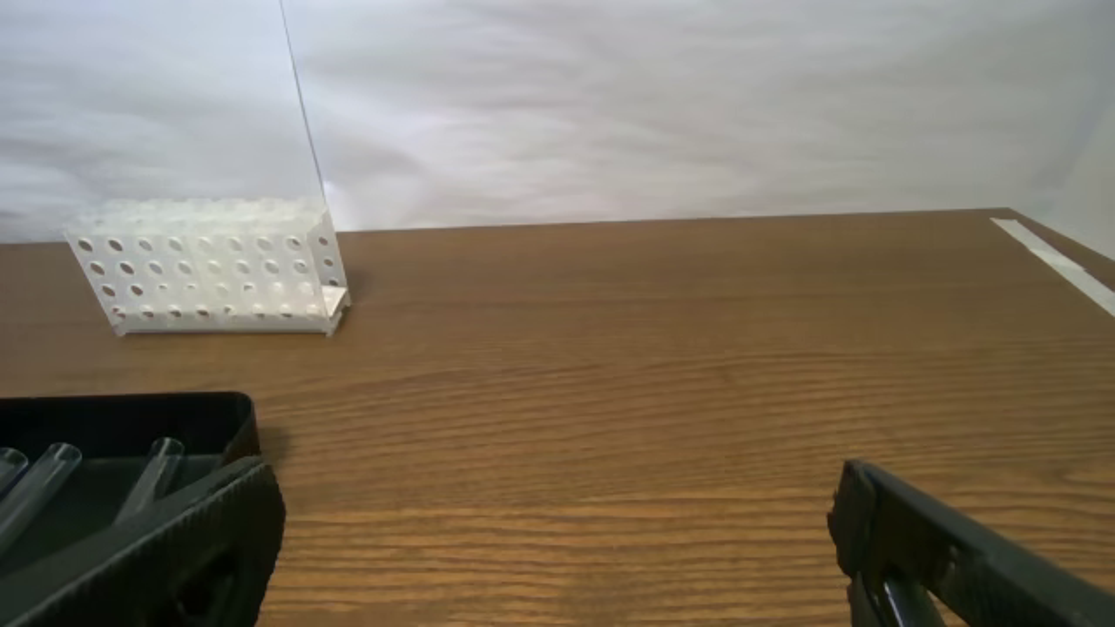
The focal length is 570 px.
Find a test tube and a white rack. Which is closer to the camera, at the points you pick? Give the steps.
Test tube: at (37, 485), depth ≈ 30.5 cm
White rack: at (202, 267), depth ≈ 42.6 cm
Compare the depths: 30.5 < 42.6
Closer to the camera: test tube
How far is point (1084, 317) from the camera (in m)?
0.453
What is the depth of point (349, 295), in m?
0.485
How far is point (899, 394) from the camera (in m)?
0.379
